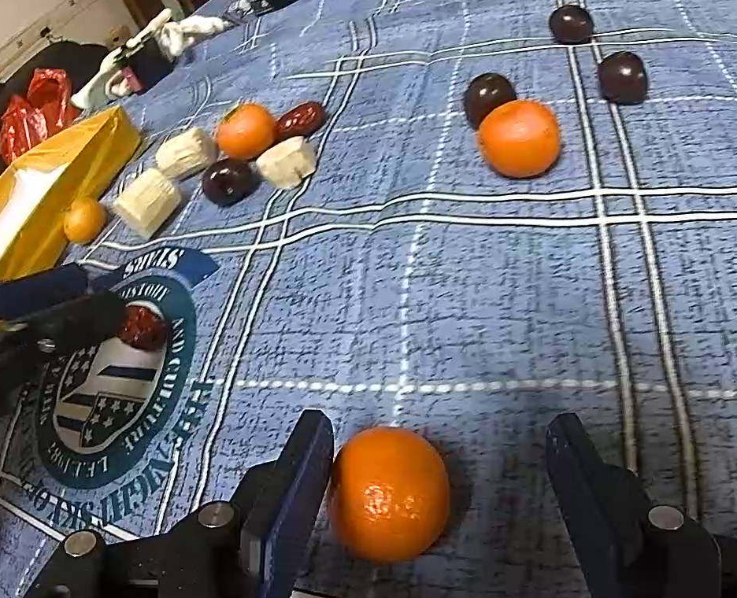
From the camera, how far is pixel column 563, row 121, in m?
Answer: The estimated depth of pixel column 563, row 121 from the camera is 0.200 m.
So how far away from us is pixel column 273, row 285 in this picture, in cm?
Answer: The estimated depth of pixel column 273, row 285 from the camera is 20.4 cm.
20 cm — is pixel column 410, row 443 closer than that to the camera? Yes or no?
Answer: yes
